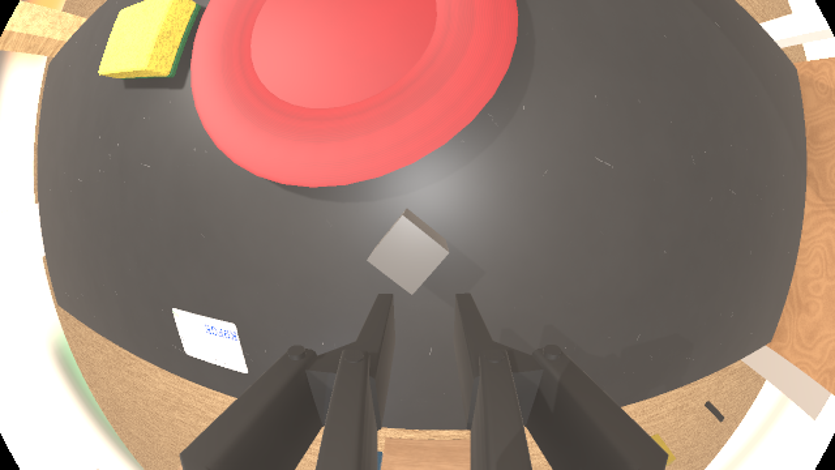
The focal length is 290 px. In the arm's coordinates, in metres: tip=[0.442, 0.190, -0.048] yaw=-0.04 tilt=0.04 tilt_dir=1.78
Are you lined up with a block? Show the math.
Block: at (409, 252)
Spot straight below the gripper: (425, 276)
Offset right in the image ≈ -0.009 m
Offset up in the image ≈ 0.014 m
Image right, in the arm's axes = (cos(yaw), sin(yaw)) = (cos(-0.04), sin(-0.04)) = (0.999, -0.040)
Image up, in the arm's axes = (-sin(yaw), cos(yaw)) = (0.040, 0.999)
Move = offset right × image right + offset up × image up = -0.009 × (0.999, -0.040) + 0.014 × (0.040, 0.999) = (-0.008, 0.014) m
Goal = tip + move = (0.442, 0.190) + (-0.008, 0.014) = (0.434, 0.204) m
Length of the move = √((-0.008)² + 0.014²) = 0.016 m
Lined up (within 0.02 m)? 0.016 < 0.02, so yes
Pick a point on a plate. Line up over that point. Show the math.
Plate: at (345, 81)
Spot straight below the gripper: (425, 276)
Offset right in the image ≈ -0.049 m
Offset up in the image ≈ 0.113 m
Image right, in the arm's axes = (cos(yaw), sin(yaw)) = (cos(-0.04), sin(-0.04)) = (0.999, -0.040)
Image up, in the arm's axes = (-sin(yaw), cos(yaw)) = (0.040, 0.999)
Move = offset right × image right + offset up × image up = -0.049 × (0.999, -0.040) + 0.113 × (0.040, 0.999) = (-0.044, 0.115) m
Goal = tip + move = (0.442, 0.190) + (-0.044, 0.115) = (0.398, 0.305) m
Length of the move = √((-0.044)² + 0.115²) = 0.123 m
Lined up before moving (within 0.02 m)? 0.123 ≥ 0.02, so no
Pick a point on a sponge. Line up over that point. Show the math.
Sponge: at (162, 47)
Spot straight below the gripper: (425, 276)
Offset right in the image ≈ -0.206 m
Offset up in the image ≈ 0.173 m
Image right, in the arm's axes = (cos(yaw), sin(yaw)) = (cos(-0.04), sin(-0.04)) = (0.999, -0.040)
Image up, in the arm's axes = (-sin(yaw), cos(yaw)) = (0.040, 0.999)
Move = offset right × image right + offset up × image up = -0.206 × (0.999, -0.040) + 0.173 × (0.040, 0.999) = (-0.199, 0.181) m
Goal = tip + move = (0.442, 0.190) + (-0.199, 0.181) = (0.243, 0.371) m
Length of the move = √((-0.199)² + 0.181²) = 0.269 m
Lined up before moving (within 0.02 m)? 0.269 ≥ 0.02, so no
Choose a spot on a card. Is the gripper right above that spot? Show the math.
Card: at (210, 340)
Spot straight below the gripper: (425, 276)
Offset right in the image ≈ -0.196 m
Offset up in the image ≈ -0.083 m
Image right, in the arm's axes = (cos(yaw), sin(yaw)) = (cos(-0.04), sin(-0.04)) = (0.999, -0.040)
Image up, in the arm's axes = (-sin(yaw), cos(yaw)) = (0.040, 0.999)
Move = offset right × image right + offset up × image up = -0.196 × (0.999, -0.040) + (-0.083) × (0.040, 0.999) = (-0.199, -0.075) m
Goal = tip + move = (0.442, 0.190) + (-0.199, -0.075) = (0.243, 0.115) m
Length of the move = √((-0.199)² + (-0.075)²) = 0.213 m
Lined up (within 0.02 m)? 0.213 ≥ 0.02, so no
